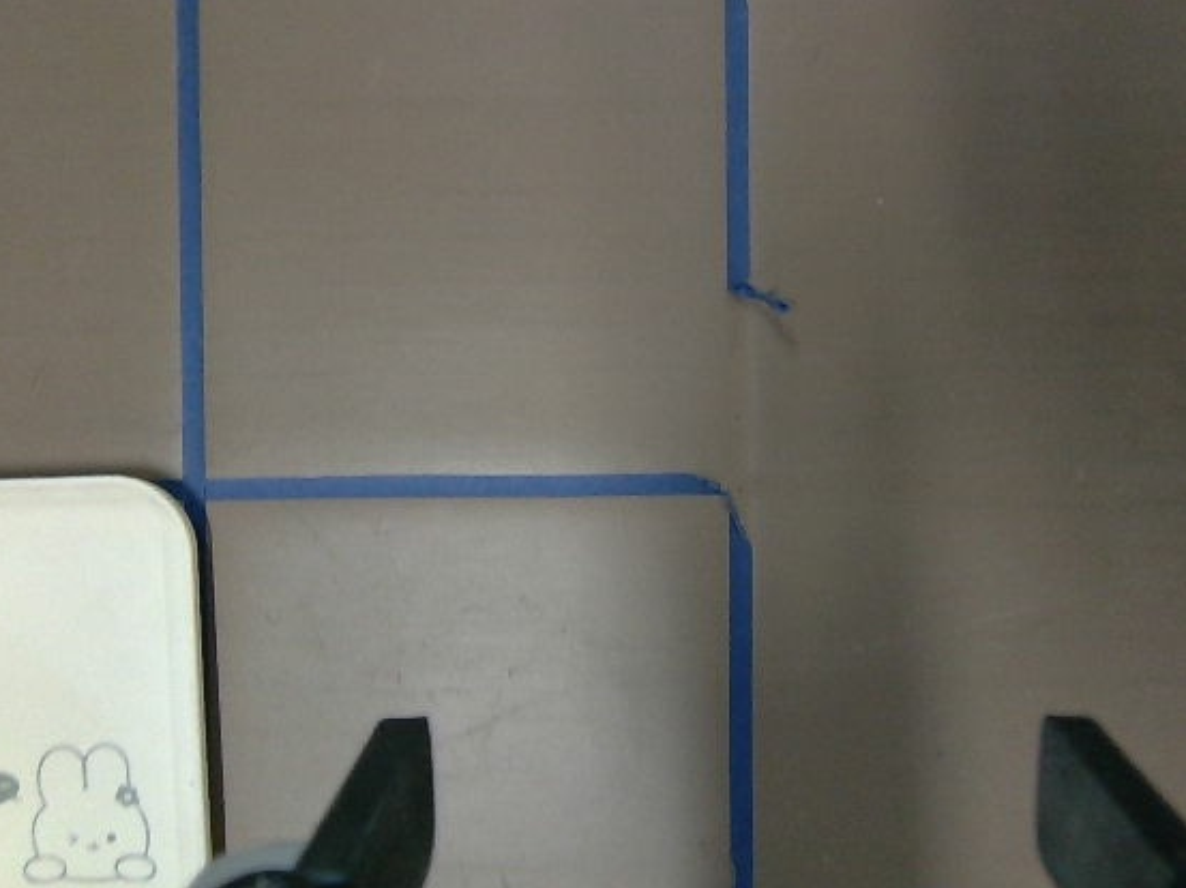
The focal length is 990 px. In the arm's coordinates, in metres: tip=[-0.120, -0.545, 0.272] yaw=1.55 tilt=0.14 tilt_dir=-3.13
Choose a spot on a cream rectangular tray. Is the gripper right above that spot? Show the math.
Cream rectangular tray: pixel (73, 676)
Going straight down, the gripper lands at: (706, 525)
Error right in the image ≈ -0.281 m
Error up in the image ≈ -0.063 m
Image right, in the arm's axes = (cos(yaw), sin(yaw)) = (cos(1.55), sin(1.55)) = (0.021, 1.000)
Image up, in the arm's axes = (-sin(yaw), cos(yaw)) = (-1.000, 0.021)
Move = error right × image right + error up × image up = -0.281 × (0.021, 1.000) + (-0.063) × (-1.000, 0.021) = (0.057, -0.282) m
Goal = tip + move = (-0.120, -0.545) + (0.057, -0.282) = (-0.063, -0.827) m
Distance to move = √(0.057² + (-0.282)²) = 0.288 m
Lined up (within 0.02 m)? 0.288 ≥ 0.02, so no
